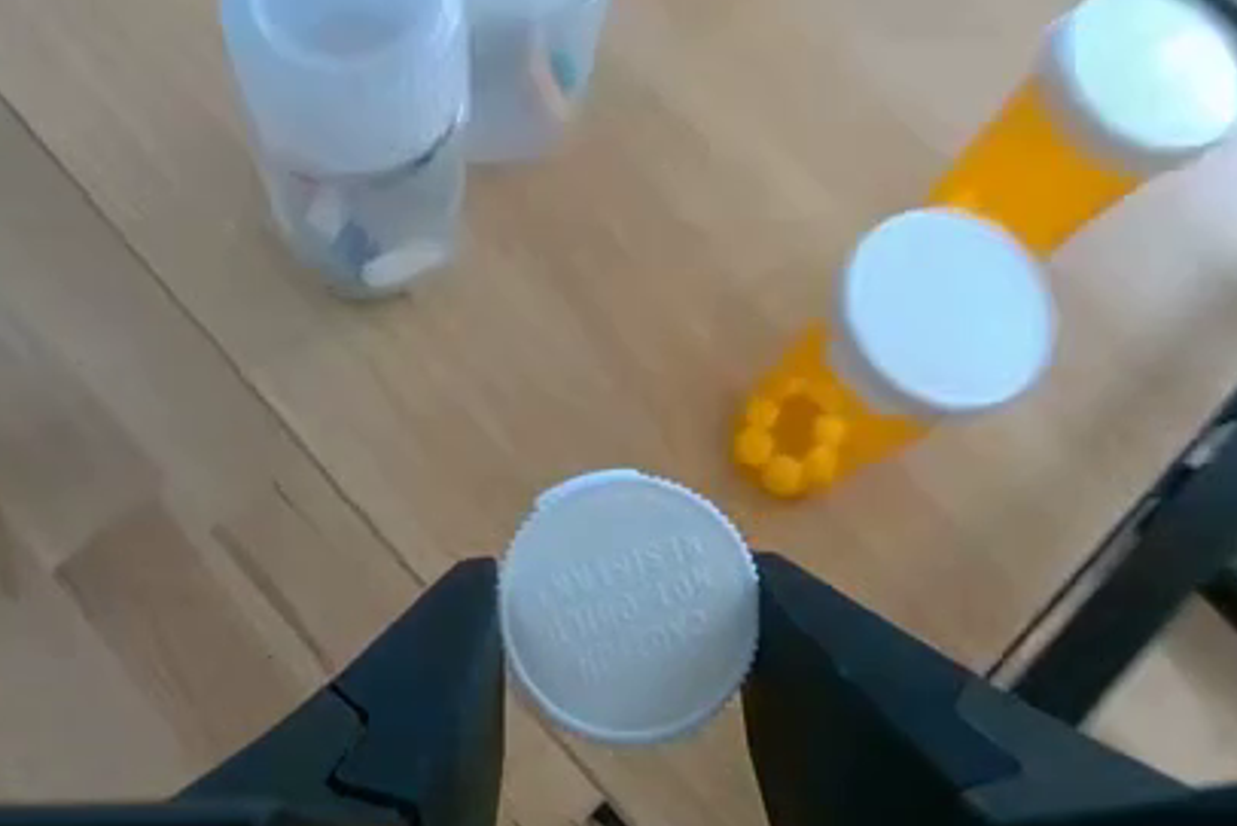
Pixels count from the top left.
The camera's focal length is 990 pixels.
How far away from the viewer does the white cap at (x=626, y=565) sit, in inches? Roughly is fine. about 4 in
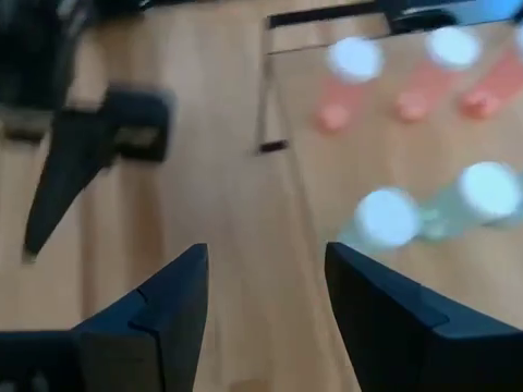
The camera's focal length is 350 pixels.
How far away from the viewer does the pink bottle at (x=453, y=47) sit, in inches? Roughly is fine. about 7 in
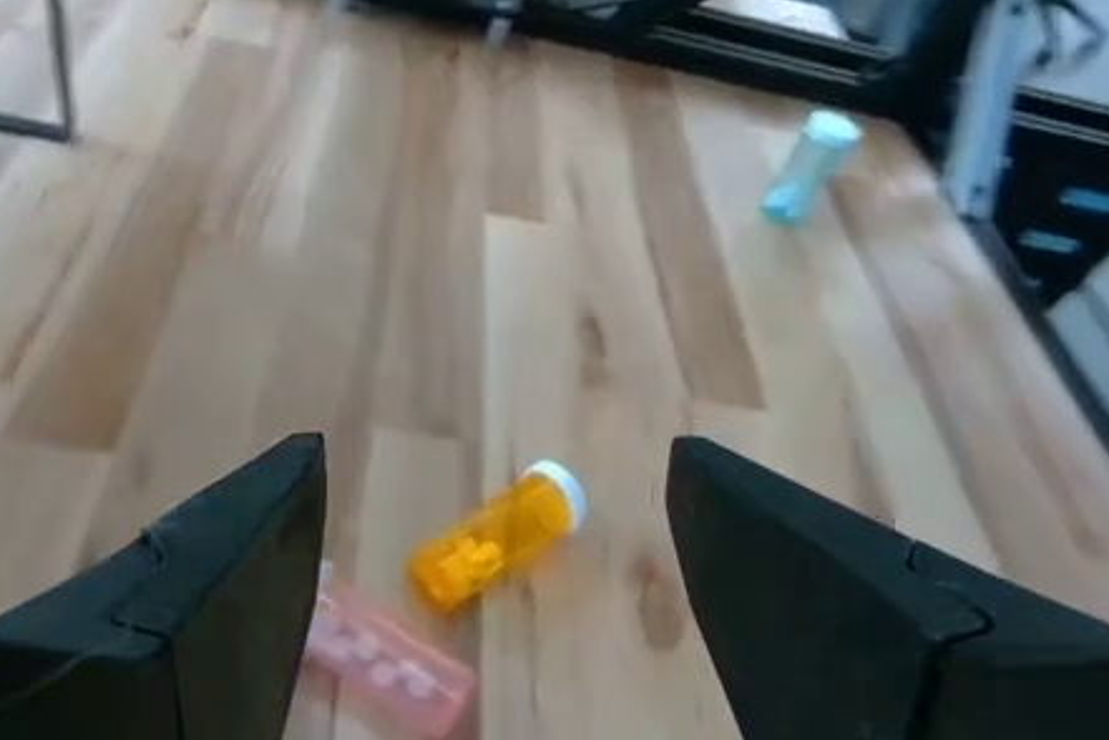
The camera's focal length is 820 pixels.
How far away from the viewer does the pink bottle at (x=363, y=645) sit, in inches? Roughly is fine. about 10 in
